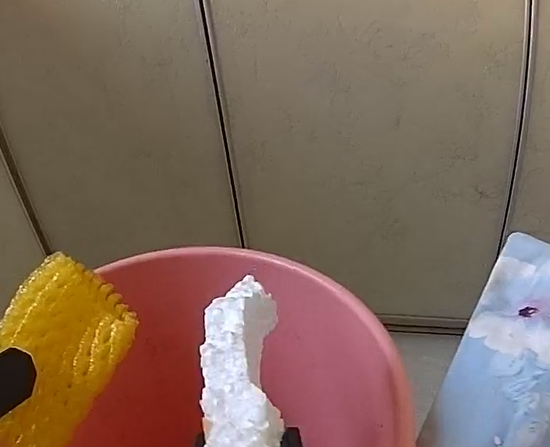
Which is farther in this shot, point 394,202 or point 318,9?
point 394,202

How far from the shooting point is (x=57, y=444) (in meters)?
0.147

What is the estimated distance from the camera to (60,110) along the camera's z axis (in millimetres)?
663

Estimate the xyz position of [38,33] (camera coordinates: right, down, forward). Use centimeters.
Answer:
(-32.4, -28.7, 59.3)

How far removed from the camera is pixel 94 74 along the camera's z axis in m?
0.625

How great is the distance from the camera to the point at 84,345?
15.5 centimetres

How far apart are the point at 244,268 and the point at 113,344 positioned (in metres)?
0.117

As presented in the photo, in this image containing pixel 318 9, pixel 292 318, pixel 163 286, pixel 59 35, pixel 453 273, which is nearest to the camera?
pixel 292 318

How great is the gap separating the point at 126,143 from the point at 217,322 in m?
0.603

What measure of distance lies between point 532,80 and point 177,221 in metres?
0.556

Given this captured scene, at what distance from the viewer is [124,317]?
0.165m

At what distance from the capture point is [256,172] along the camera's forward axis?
681 mm

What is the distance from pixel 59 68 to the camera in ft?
2.040

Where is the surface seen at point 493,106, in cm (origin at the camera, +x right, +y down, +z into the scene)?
(27.6, -15.9, 56.1)

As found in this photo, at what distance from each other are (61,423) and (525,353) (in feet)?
0.651

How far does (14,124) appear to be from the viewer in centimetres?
68.4

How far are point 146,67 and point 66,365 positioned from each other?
537 mm

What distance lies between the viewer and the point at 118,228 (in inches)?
30.50

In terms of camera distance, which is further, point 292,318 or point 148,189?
point 148,189

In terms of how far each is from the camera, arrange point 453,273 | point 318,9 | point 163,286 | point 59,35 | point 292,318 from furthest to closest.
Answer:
point 453,273
point 59,35
point 318,9
point 163,286
point 292,318

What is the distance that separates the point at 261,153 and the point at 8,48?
16.20 inches

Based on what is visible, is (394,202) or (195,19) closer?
(195,19)

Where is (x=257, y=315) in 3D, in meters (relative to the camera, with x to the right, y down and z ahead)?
(-0.005, 0.027, 0.140)
